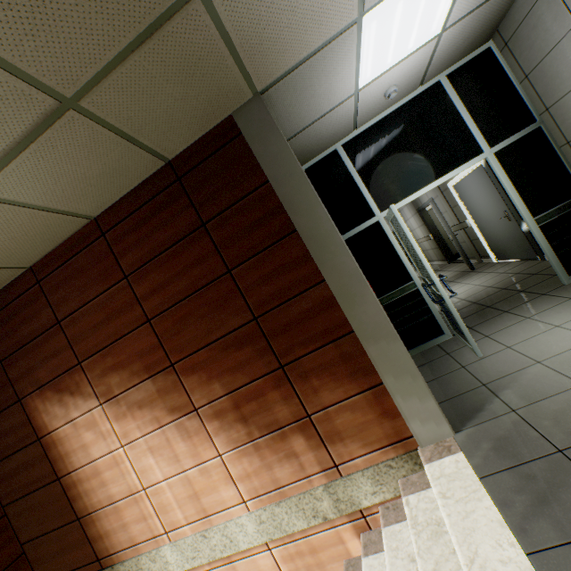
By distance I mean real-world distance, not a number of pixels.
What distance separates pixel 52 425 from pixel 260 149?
148 inches

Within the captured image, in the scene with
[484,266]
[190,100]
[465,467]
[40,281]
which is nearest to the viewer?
[465,467]

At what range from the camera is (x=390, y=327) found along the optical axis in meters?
2.35

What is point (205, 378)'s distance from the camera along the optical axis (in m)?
2.78

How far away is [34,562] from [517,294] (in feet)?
23.9

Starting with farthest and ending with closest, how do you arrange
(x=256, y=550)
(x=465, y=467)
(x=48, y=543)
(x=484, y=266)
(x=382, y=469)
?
1. (x=484, y=266)
2. (x=48, y=543)
3. (x=256, y=550)
4. (x=382, y=469)
5. (x=465, y=467)

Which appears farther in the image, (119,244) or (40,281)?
(40,281)

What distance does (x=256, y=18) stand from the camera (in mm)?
1843

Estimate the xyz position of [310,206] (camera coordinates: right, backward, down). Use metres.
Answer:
(0.21, -2.43, -0.67)

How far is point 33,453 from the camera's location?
10.9 ft

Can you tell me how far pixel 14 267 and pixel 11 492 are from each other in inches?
108

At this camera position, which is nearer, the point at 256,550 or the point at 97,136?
the point at 97,136

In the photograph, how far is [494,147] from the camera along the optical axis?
3826mm

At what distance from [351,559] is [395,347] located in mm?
1984

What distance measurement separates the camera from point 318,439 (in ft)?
8.45

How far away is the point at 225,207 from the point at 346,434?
2312mm

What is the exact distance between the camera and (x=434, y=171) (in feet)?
13.2

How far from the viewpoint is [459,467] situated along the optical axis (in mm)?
2000

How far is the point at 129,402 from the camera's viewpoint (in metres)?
2.98

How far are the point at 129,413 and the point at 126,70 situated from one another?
3.00 m

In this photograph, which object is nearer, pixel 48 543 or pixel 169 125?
pixel 169 125

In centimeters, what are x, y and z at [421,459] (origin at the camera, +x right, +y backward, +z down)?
(107, -225, 137)

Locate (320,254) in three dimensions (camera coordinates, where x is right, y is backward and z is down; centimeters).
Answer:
(30, -244, -26)
